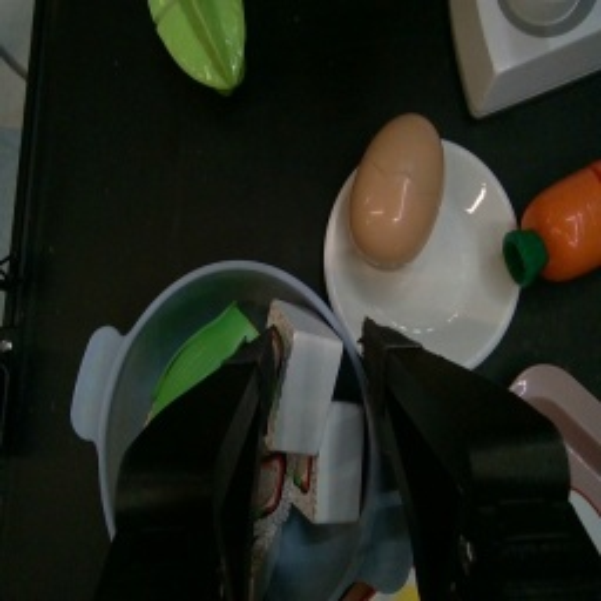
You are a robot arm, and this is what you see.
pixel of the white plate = (x=468, y=318)
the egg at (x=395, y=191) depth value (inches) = 6.5
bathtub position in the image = No bathtub in this image.
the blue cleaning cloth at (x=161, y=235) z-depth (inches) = Can't see any blue cleaning cloth.
